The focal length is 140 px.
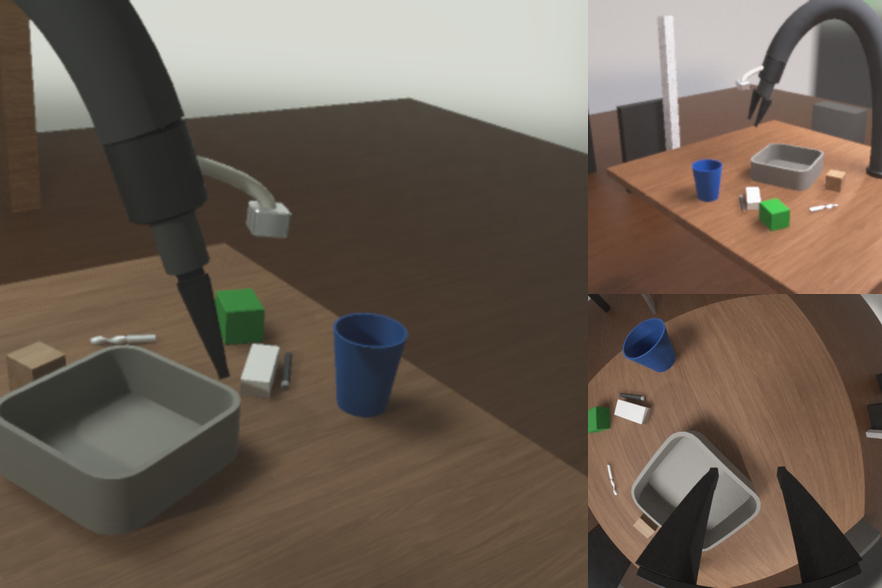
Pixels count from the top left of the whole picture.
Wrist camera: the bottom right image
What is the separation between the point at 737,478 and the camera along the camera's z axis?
0.22 meters

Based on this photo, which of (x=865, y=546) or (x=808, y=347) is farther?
(x=865, y=546)

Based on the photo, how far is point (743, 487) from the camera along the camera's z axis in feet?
0.73

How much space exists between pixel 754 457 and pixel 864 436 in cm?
191.0

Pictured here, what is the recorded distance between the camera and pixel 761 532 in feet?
1.01

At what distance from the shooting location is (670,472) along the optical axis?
0.28 metres

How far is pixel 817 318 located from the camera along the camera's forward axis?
3.611ft

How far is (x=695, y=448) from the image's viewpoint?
0.904 ft

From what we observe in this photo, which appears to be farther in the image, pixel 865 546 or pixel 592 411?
pixel 865 546

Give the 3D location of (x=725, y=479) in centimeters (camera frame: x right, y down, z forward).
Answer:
(-1.9, 7.9, 28.5)

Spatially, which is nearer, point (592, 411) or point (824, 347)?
point (592, 411)

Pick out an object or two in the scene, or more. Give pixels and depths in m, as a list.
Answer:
- block [632, 411]: 0.241 m
- bin [684, 477]: 0.280 m
- cube [645, 526]: 0.242 m
- cup [645, 341]: 0.198 m
- pencil [632, 396]: 0.251 m

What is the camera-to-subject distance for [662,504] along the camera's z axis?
0.916 ft

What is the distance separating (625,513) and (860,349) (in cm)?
280.1

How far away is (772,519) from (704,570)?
301mm

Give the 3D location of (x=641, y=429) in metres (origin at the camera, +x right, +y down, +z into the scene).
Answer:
(-0.210, -0.025, 0.269)

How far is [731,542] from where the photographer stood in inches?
12.03

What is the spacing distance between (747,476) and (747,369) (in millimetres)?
226
